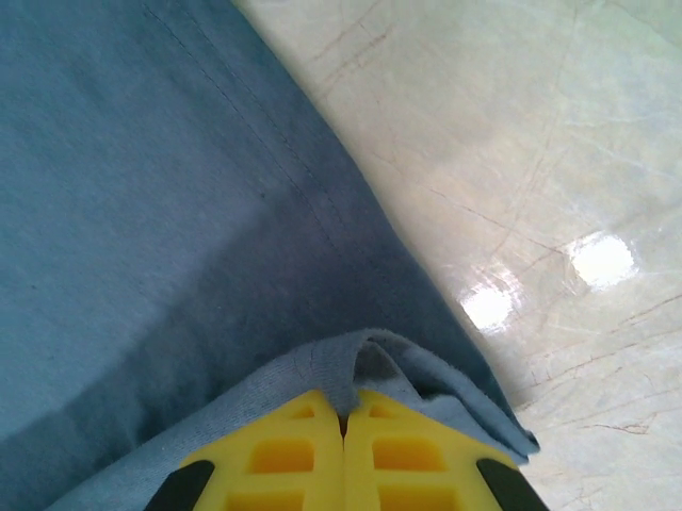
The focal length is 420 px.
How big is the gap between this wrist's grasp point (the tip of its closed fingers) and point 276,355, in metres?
0.061

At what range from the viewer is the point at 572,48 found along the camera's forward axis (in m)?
0.099

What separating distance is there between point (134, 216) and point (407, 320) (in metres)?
0.094

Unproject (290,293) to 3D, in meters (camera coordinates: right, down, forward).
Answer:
(-0.015, 0.012, 0.139)

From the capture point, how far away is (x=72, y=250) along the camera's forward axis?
0.145 metres

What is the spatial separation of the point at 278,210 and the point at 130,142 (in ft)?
0.158

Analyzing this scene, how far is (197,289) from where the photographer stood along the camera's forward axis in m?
0.144

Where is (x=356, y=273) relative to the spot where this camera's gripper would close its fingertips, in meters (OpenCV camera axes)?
(0.005, -0.030, 0.038)

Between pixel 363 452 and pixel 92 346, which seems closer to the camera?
pixel 363 452

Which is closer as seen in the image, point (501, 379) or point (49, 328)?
point (501, 379)

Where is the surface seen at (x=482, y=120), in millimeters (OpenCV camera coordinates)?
(38, -35, 108)

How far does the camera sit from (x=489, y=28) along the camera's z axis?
9.9cm

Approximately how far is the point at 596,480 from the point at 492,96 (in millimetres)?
148

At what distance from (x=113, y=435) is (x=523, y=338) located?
17.6 centimetres

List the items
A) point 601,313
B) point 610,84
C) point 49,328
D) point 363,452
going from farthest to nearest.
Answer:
point 49,328, point 601,313, point 610,84, point 363,452

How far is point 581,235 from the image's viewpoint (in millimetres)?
118

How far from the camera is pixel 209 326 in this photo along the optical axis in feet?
0.492

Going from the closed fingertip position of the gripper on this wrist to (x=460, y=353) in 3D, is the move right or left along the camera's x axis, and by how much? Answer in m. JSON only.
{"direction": "right", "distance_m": 0.039}

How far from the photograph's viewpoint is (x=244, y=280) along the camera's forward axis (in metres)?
0.140

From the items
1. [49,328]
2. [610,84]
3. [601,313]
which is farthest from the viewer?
[49,328]

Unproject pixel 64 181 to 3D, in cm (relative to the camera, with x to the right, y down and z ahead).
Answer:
(-8.7, -2.4, 13.2)

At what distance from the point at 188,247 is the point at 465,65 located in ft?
0.322

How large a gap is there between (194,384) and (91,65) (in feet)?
0.375

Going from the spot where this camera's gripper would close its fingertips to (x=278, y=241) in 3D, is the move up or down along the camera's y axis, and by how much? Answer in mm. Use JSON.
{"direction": "up", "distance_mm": 40}

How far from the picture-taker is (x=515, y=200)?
0.116 metres

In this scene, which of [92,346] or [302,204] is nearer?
[302,204]

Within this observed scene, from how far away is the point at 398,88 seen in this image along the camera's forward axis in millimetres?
108
